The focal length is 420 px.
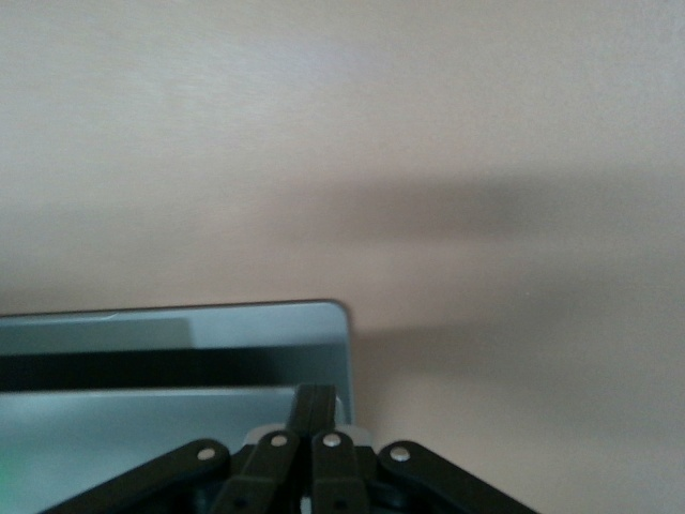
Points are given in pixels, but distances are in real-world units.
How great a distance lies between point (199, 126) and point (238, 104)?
2.2 cm

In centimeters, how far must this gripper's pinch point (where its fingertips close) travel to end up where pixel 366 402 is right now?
8.5

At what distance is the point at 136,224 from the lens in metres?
0.217

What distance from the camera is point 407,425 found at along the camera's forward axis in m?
0.245

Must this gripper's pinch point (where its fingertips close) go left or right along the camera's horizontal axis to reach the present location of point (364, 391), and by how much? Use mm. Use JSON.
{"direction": "right", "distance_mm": 22}

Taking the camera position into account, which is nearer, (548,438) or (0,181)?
(0,181)

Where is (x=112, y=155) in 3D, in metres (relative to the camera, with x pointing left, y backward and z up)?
(0.117, -0.207, 0.052)

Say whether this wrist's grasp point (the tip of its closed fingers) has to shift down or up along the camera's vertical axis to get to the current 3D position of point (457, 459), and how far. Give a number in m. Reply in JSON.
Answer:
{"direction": "down", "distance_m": 0.063}

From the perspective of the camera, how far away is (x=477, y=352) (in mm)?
231

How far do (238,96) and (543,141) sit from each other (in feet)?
0.489

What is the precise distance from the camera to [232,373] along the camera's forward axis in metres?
0.231

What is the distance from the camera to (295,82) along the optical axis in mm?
196

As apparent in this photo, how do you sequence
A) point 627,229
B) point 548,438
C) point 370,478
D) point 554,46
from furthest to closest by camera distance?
point 548,438
point 627,229
point 554,46
point 370,478

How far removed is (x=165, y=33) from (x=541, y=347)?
0.820ft

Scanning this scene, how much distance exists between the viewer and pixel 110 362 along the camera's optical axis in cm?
23.2

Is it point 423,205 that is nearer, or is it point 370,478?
point 370,478

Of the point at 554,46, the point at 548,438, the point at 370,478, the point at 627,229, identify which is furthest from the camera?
the point at 548,438

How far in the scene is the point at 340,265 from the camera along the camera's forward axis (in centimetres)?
22.0

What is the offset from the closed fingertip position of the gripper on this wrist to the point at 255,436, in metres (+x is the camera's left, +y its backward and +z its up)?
(0.016, 0.040, 0.006)

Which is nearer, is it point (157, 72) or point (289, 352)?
point (157, 72)

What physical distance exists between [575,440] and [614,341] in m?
0.067

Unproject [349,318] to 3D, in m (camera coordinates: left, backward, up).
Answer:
(-0.002, -0.228, -0.033)

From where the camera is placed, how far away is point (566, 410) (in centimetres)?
24.0

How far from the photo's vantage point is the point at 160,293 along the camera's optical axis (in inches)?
8.94

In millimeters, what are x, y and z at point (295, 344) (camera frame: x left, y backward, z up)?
(27, -225, -46)

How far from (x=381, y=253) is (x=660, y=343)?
0.536 ft
